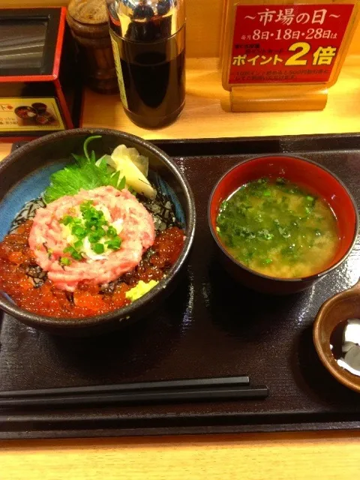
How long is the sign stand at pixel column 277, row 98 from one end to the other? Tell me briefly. Looks like 91 mm.
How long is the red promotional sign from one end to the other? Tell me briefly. Estimated 101 mm.
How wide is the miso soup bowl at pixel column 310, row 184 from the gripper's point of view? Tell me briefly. Around 111 mm, I'd say.
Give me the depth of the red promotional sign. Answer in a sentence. The red promotional sign sits about 577 mm away.
